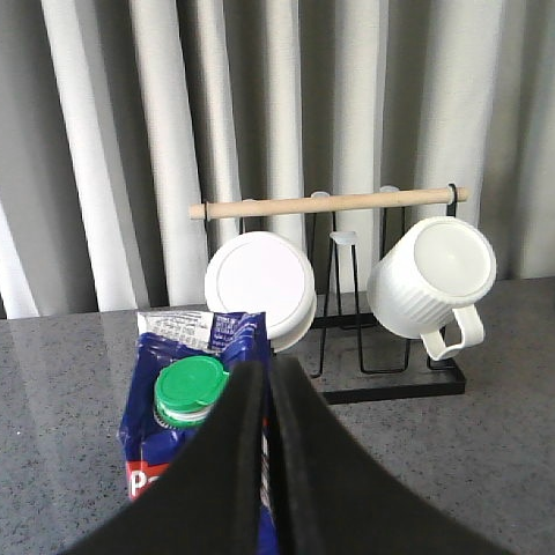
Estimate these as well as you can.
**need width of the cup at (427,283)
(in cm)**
~11.4 centimetres

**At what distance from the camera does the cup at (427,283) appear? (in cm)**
~43.1 centimetres

